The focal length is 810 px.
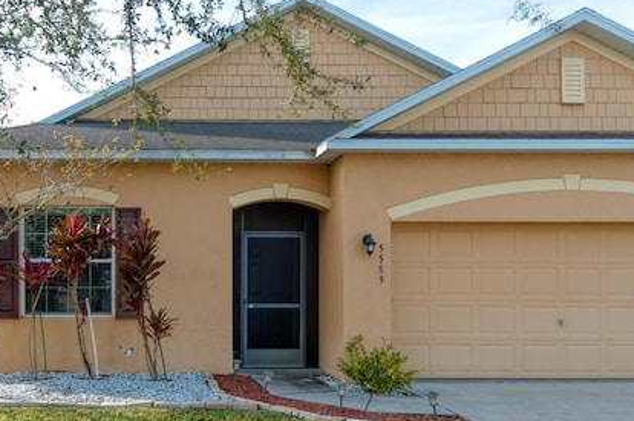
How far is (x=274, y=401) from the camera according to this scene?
9679 millimetres

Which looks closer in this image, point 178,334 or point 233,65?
point 178,334

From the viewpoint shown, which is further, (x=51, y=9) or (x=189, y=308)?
(x=189, y=308)

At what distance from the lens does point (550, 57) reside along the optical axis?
11887 millimetres

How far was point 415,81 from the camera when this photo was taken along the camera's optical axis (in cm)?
1510

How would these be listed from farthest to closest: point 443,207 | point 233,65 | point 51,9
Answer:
point 233,65, point 443,207, point 51,9

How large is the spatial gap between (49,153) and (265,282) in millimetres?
4212

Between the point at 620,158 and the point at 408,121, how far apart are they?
3171 millimetres

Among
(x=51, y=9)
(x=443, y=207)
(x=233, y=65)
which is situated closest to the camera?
(x=51, y=9)

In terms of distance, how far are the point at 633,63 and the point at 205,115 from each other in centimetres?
706

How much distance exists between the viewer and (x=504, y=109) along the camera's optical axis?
11850 mm

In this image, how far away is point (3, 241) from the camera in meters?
12.0

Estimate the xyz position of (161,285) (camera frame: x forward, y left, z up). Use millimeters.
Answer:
(12164, 2341, -1130)

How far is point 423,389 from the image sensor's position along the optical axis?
11.1 m

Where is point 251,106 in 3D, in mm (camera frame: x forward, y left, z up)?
(14398, 1160, 1855)

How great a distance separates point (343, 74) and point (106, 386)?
7.32 meters

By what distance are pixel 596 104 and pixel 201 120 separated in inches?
259

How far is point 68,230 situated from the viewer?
429 inches

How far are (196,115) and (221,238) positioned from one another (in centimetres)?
302

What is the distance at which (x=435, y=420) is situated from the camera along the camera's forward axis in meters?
8.83

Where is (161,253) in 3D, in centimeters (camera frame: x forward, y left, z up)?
(1220, 235, -65)

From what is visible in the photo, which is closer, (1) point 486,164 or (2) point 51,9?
(2) point 51,9

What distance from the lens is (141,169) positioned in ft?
40.1
